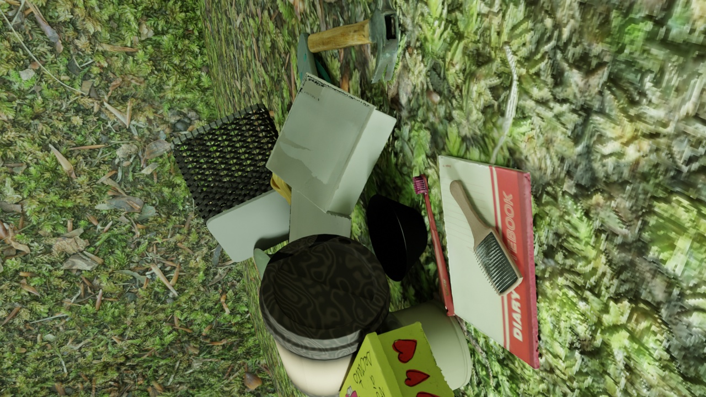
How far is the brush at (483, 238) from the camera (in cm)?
54.1
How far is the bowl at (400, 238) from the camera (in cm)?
70.7
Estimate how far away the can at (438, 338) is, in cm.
70.2
